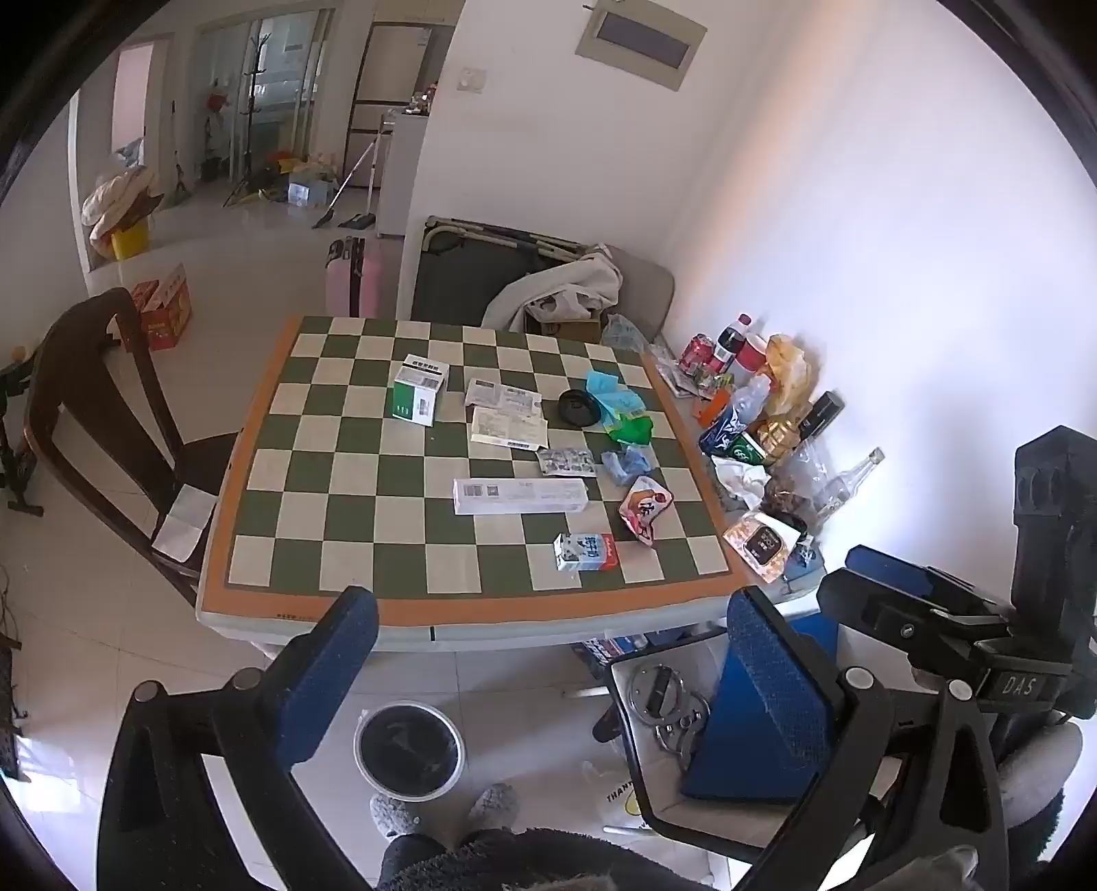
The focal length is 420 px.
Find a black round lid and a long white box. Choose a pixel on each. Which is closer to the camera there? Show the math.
Black round lid: at (576, 406), depth ~ 87.5 cm
Long white box: at (520, 495), depth ~ 68.5 cm
Depths: 68.5 < 87.5
Closer: long white box
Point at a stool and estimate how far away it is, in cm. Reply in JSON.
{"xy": [654, 779], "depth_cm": 72.7}
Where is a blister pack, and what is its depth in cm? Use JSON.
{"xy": [564, 460], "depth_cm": 78.7}
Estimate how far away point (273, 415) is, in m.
0.630
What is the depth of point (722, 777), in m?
0.658
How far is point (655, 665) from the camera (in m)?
0.911
